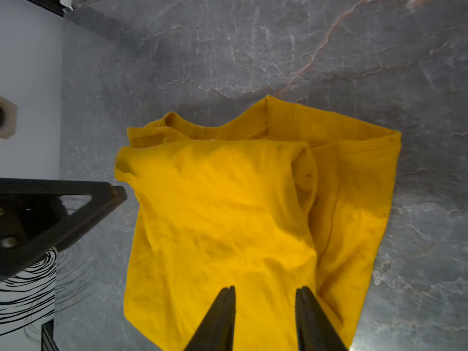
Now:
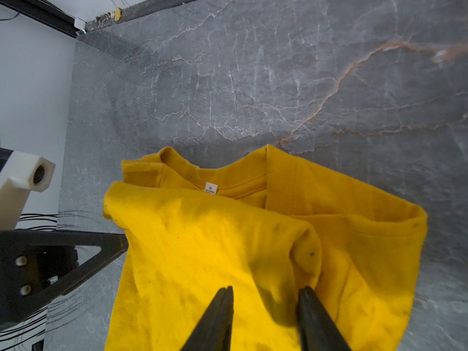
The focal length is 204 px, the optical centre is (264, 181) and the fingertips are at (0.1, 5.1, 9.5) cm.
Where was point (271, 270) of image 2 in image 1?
[278, 180]
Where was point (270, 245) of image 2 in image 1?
[275, 160]
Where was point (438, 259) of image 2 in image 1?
[410, 172]
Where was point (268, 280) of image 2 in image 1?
[276, 191]
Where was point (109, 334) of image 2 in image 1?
[127, 286]
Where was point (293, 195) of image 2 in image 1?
[291, 136]
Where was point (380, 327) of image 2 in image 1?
[365, 230]
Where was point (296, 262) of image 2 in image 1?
[296, 182]
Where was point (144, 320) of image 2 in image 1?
[160, 269]
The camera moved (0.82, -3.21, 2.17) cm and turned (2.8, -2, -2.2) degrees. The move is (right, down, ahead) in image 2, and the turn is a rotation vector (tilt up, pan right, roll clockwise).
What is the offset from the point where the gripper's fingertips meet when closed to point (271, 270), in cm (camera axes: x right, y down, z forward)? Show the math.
Same point in image 1: (278, 180)
Lens distortion: small, but non-square pixels can throw off triangulation
Depth ≈ 9.8 cm
Right of the camera ≈ 0.3 cm
Down from the camera ≈ 4.0 cm
From the fingertips = (right, down, depth) − fingertips = (0.3, 4.0, 9.8) − (0.1, 5.1, 9.5) = (0.2, -1.1, 0.3) cm
Between the fingers? maybe
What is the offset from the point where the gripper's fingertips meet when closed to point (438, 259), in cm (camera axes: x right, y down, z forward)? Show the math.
Same point in image 1: (410, 172)
Lens distortion: small, but non-square pixels can throw off triangulation
Depth ≈ 10.3 cm
Right of the camera ≈ 8.8 cm
Down from the camera ≈ 3.7 cm
From the fingertips = (right, down, depth) − fingertips = (8.8, 3.7, 10.3) − (0.1, 5.1, 9.5) = (8.7, -1.4, 0.8) cm
Between the fingers? no
